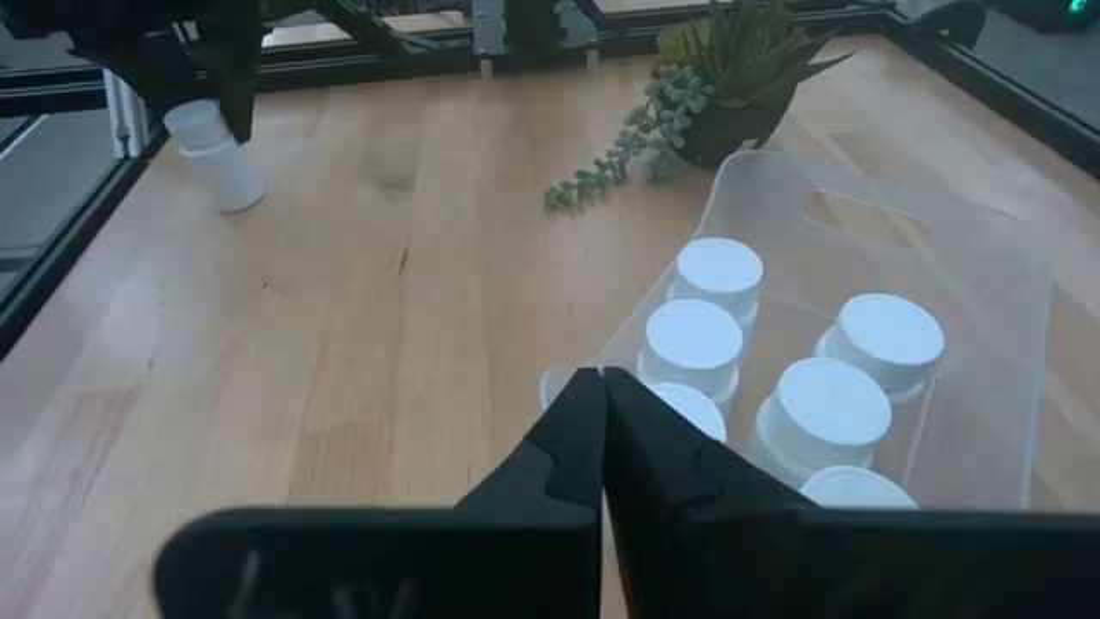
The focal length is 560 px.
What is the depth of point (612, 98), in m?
0.511
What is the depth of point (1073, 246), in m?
0.339
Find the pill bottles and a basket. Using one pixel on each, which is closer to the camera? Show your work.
Pill bottles: pixel (719, 274), depth ≈ 23.5 cm
Basket: pixel (963, 294), depth ≈ 31.8 cm
Compare the depths: 23.5 < 31.8
Answer: pill bottles
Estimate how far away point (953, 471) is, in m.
0.243
